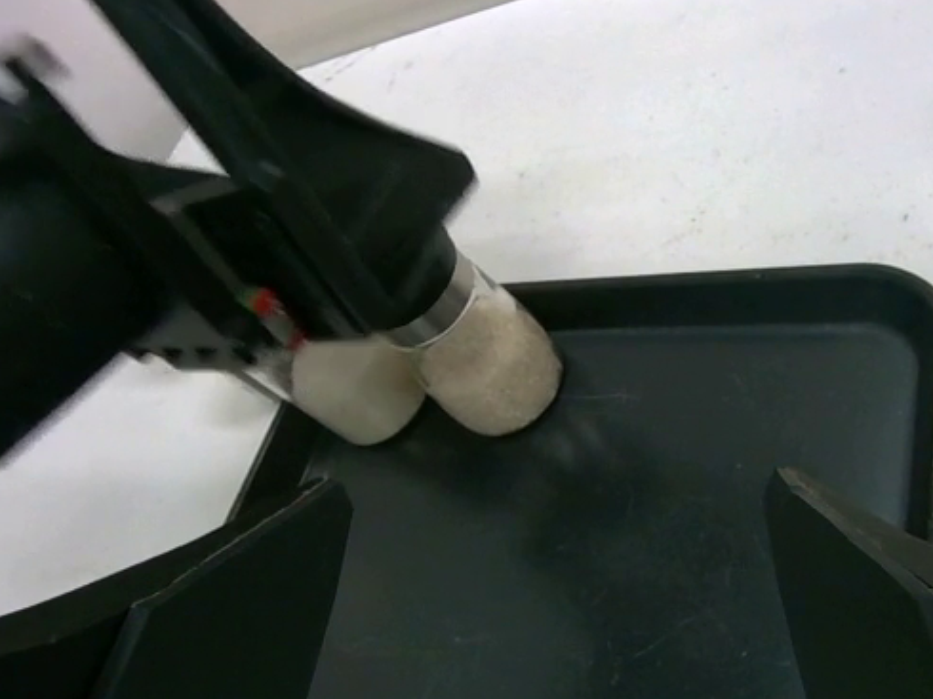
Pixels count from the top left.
In camera coordinates, the black tray at (558,658) has a depth of 12 in.
The true width of the small jar at (490,366) is 2 in.
The camera is separated from the small jar at (490,366) by 13 in.
